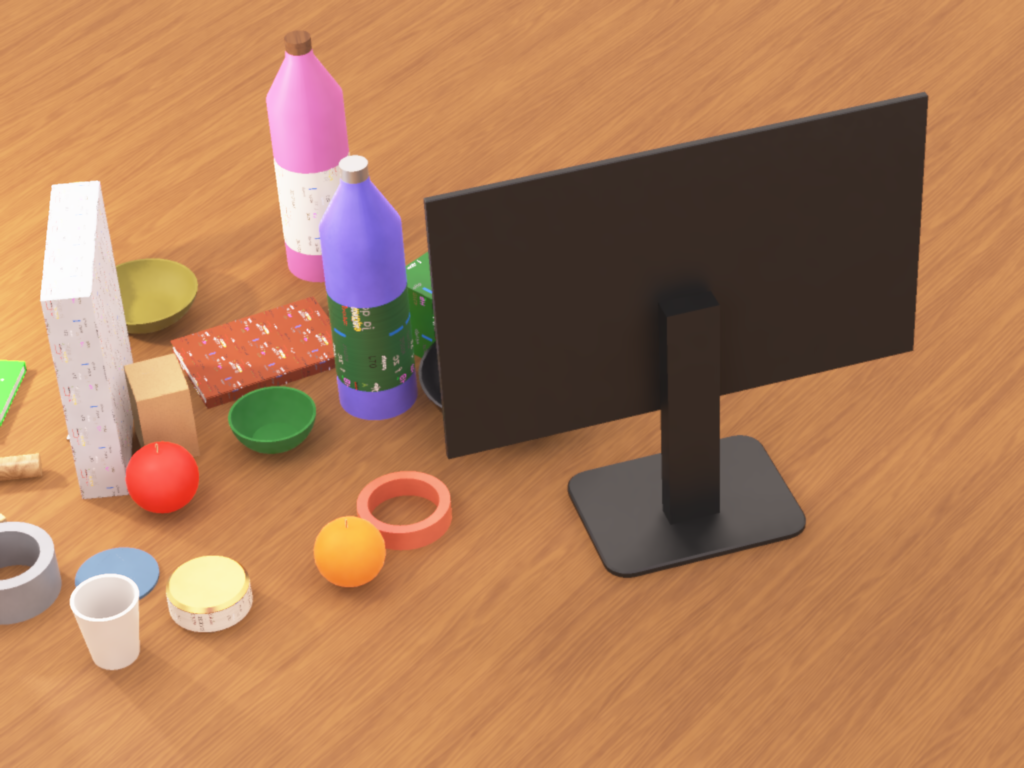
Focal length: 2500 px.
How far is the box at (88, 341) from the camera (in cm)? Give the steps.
Real size ~ 33.9 cm
Edge pixels: (59, 185), (117, 495)
Size in pixels = sqrt((117 - 59)**2 + (495 - 185)**2) = 315 px
Distance from the camera = focal length * real size / size in pixels = 2500 * 33.9 / 315 = 269.0 cm
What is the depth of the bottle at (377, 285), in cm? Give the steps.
Real size ~ 8.7 cm
Edge pixels: (326, 291), (406, 283)
Size in pixels = sqrt((406 - 326)**2 + (291 - 283)**2) = 80 px
Distance from the camera = focal length * real size / size in pixels = 2500 * 8.7 / 80 = 271.9 cm
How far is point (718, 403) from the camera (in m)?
2.523
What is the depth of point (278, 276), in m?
3.006
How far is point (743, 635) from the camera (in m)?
2.484
